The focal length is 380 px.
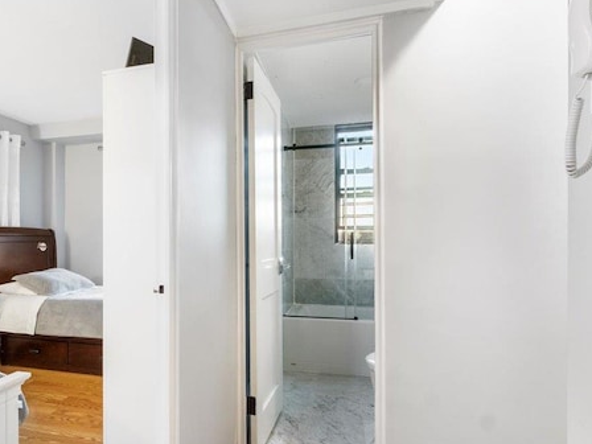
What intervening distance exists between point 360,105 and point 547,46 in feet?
6.07

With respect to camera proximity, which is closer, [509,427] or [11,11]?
[509,427]

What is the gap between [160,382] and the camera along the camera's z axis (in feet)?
3.80

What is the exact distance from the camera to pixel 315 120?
13.0ft

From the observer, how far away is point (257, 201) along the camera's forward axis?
200cm

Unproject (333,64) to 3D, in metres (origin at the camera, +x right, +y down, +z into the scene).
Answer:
(0.24, -1.07, 2.72)

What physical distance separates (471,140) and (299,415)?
6.31ft

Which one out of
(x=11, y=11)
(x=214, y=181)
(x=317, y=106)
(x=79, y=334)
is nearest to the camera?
(x=214, y=181)

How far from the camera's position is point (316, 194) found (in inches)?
164

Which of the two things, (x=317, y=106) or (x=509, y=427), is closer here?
(x=509, y=427)

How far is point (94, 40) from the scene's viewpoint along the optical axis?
268 centimetres

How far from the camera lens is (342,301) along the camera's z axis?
3.91 meters

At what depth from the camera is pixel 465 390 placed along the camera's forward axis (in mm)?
1749

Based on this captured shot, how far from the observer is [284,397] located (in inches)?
109

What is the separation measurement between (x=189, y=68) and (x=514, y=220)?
1.48 m

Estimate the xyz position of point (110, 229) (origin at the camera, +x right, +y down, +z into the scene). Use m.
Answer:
(-0.92, 0.04, 1.77)

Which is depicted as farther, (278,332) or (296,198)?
(296,198)

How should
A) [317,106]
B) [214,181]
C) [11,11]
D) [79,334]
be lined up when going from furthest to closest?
1. [317,106]
2. [79,334]
3. [11,11]
4. [214,181]

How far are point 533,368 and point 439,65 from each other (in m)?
1.38

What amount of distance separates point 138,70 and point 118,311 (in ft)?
3.83

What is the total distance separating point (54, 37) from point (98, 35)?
33 cm

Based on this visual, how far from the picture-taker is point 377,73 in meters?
1.89

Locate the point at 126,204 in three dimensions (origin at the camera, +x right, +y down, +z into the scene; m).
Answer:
(-0.83, -0.09, 1.76)
